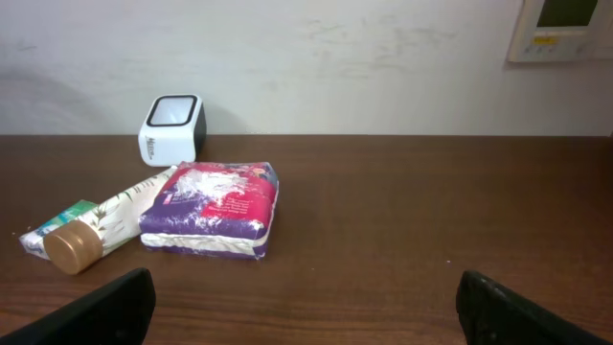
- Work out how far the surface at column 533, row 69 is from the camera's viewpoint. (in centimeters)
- about 54.8 centimeters
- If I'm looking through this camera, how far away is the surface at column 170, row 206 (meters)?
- about 0.330 meters
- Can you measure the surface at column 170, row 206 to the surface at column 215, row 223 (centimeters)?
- about 5.9 centimeters
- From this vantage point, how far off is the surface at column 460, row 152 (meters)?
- about 0.553 meters
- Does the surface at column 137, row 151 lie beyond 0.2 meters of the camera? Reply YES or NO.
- YES
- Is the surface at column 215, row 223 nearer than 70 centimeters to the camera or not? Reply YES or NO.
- YES
